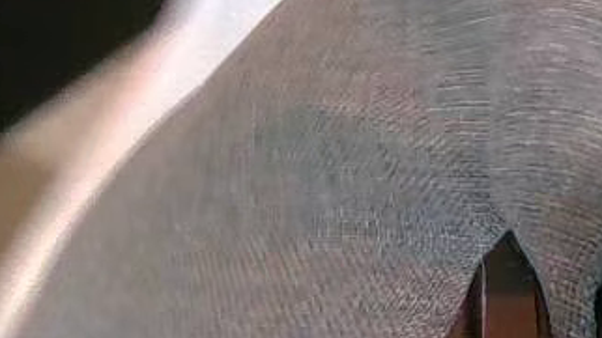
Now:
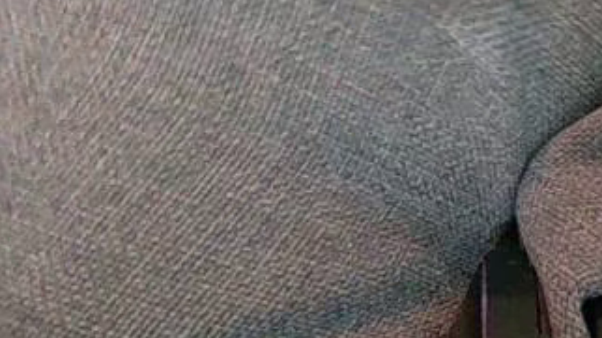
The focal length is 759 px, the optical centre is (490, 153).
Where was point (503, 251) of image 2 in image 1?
on the gripper
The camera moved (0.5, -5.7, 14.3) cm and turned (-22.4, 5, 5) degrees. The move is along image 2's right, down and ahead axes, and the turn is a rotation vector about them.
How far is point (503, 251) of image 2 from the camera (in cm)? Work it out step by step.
Same point in image 1: it moves with the camera, so can't triangulate
Depth: about 9.2 cm
